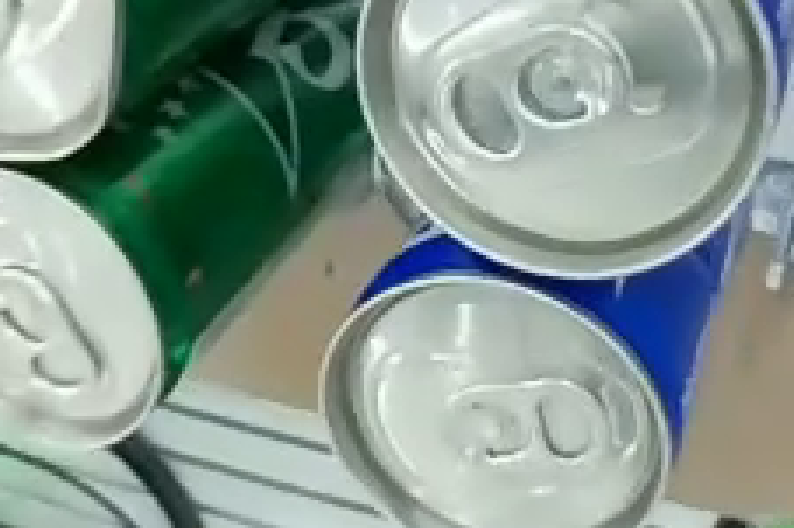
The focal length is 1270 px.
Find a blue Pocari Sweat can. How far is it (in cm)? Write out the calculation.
Pixel: (505, 410)
Edge pixels: (323, 404), (690, 395)
Apparent span = √((690 − 323)² + (404 − 395)²) = 367 px
Physical span ≈ 5.2 cm
Distance = focal length × physical span ÷ apparent span = 1270 × 5.2 ÷ 367 = 18.0 cm
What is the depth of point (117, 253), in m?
0.18
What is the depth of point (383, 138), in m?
0.16
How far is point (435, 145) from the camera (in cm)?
15.7
